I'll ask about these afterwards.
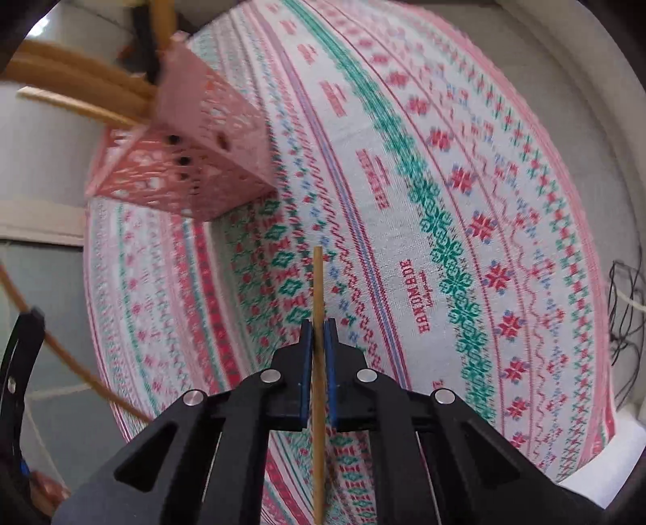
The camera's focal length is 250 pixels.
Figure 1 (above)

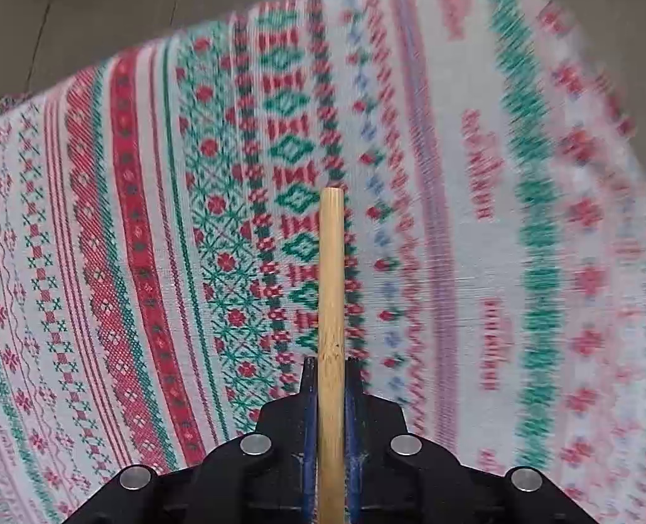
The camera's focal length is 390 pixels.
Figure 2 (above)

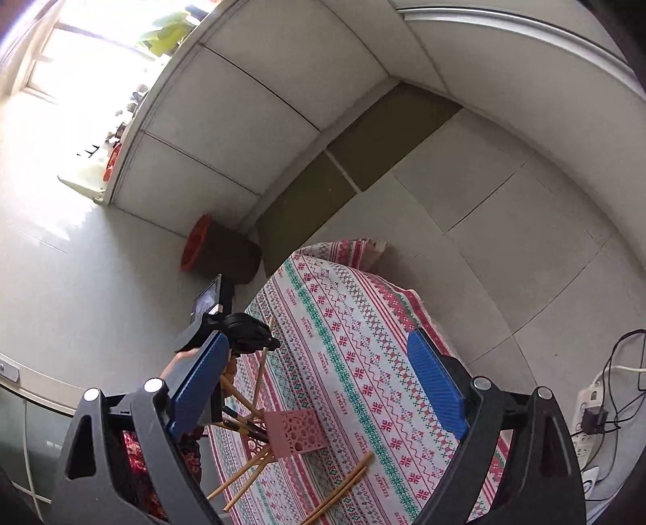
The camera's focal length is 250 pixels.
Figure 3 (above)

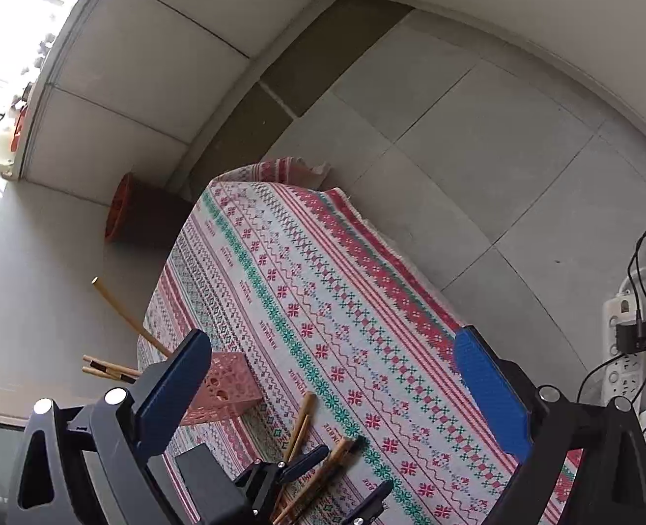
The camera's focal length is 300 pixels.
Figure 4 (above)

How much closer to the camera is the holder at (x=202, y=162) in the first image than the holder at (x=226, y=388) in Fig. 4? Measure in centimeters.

20.0

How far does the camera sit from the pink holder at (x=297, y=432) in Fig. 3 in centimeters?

28.9

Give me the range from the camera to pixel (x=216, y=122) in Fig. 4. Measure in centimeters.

101.6

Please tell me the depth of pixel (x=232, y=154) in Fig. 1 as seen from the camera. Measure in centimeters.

11.0

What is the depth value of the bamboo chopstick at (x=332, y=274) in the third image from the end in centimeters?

10.5

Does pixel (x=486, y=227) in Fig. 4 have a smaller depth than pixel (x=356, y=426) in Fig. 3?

Nope.

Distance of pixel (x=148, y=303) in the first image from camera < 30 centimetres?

Yep.

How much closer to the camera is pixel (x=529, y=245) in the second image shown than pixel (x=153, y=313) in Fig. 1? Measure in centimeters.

7.3

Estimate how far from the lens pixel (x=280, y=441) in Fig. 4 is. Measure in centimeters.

30.2

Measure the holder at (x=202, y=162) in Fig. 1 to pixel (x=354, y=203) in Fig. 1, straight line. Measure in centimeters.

8.4

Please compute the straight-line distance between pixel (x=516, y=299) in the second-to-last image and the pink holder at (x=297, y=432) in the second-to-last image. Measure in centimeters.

47.5

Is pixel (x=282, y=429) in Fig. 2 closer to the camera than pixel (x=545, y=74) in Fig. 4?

Yep.

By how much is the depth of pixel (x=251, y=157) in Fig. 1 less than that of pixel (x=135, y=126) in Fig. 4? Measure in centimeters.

71.8

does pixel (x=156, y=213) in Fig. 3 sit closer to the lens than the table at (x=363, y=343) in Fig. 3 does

Nope.

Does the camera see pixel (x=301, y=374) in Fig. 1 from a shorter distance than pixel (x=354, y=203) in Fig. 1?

Yep.

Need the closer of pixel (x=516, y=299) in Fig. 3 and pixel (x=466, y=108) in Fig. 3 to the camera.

pixel (x=516, y=299) in Fig. 3

